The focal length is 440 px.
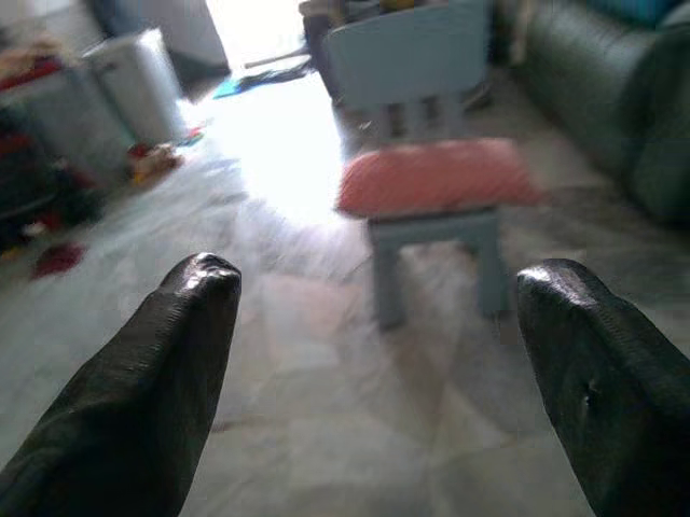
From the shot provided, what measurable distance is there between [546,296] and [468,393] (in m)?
0.915

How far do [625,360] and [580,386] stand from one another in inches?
0.46

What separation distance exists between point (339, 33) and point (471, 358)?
78.7cm

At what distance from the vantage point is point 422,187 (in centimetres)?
93.9

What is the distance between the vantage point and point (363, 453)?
0.887 m

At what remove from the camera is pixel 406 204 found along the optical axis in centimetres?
92.8

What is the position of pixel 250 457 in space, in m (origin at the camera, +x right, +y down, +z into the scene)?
(-0.209, 0.420, 0.929)

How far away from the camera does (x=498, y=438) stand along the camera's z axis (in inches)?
33.90

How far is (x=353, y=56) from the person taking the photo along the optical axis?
3.298ft

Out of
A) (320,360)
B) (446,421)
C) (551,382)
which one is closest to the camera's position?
(551,382)

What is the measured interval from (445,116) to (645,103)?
1.544 feet

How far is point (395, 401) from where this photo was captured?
0.958 m

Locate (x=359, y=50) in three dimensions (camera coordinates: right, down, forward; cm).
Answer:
(2.1, -47.0, 99.7)

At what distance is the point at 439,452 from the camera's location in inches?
33.99

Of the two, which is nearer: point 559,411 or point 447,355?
point 559,411

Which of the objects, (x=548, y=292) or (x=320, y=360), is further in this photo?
(x=320, y=360)

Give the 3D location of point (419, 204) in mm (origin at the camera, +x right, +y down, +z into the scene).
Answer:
(145, -112, 923)

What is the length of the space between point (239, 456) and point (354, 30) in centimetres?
95.7

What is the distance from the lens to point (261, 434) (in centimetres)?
96.3

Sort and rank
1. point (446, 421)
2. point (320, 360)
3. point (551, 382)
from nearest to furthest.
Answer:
point (551, 382), point (446, 421), point (320, 360)

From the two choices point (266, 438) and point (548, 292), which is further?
point (266, 438)

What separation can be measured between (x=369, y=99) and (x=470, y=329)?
1.965ft

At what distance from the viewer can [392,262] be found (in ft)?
3.357
